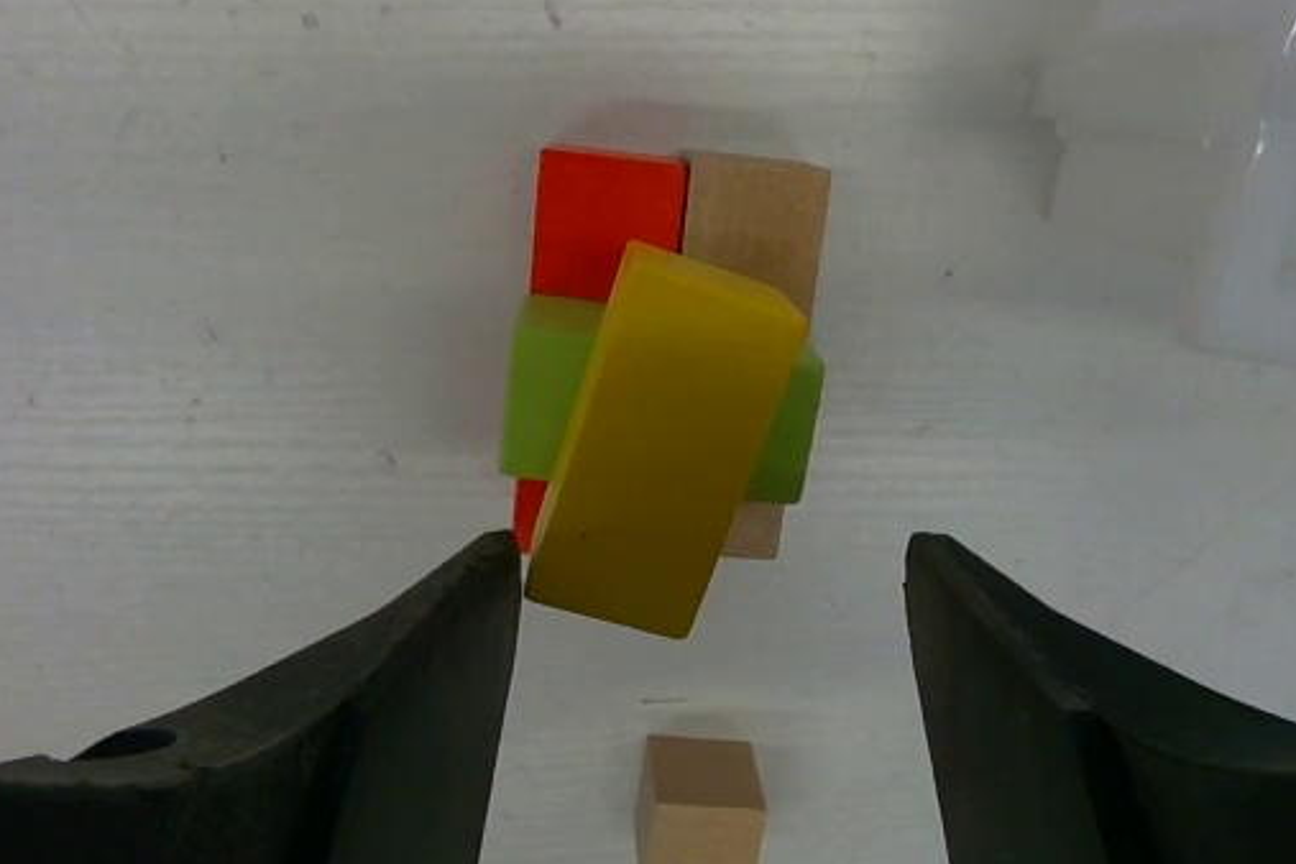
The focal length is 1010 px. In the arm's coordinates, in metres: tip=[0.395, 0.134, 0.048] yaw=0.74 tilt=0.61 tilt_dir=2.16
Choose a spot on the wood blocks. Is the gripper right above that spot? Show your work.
Wood blocks: pixel (663, 438)
Spot straight below the gripper: (719, 535)
Gap right in the image ≈ -0.009 m
Gap up in the image ≈ 0.017 m
Image right, in the arm's axes = (cos(yaw), sin(yaw)) = (cos(0.74), sin(0.74)) = (0.738, 0.674)
Image up, in the arm's axes = (-sin(yaw), cos(yaw)) = (-0.674, 0.738)
Move = gap right × image right + gap up × image up = -0.009 × (0.738, 0.674) + 0.017 × (-0.674, 0.738) = (-0.018, 0.006) m
New position = tip + move = (0.395, 0.134) + (-0.018, 0.006) = (0.377, 0.140) m
Length of the move = √((-0.018)² + 0.006²) = 0.019 m
Lined up (within 0.02 m)? 0.019 < 0.02, so yes
